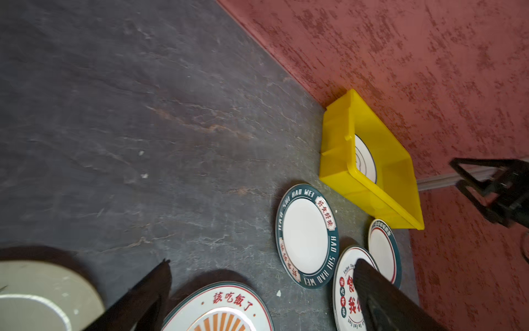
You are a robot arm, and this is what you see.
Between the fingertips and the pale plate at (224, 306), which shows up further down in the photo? the pale plate at (224, 306)
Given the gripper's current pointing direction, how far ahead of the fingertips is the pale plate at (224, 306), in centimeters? 7.8 cm
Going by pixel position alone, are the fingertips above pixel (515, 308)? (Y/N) Y
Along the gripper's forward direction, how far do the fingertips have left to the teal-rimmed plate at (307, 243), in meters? 0.201 m
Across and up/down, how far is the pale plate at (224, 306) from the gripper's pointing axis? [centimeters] 5.0 cm left, 18.2 cm down
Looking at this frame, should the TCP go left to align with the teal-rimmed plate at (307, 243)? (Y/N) N
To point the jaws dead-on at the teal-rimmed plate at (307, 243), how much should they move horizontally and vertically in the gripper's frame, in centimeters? 9.0 cm right, 21.0 cm down
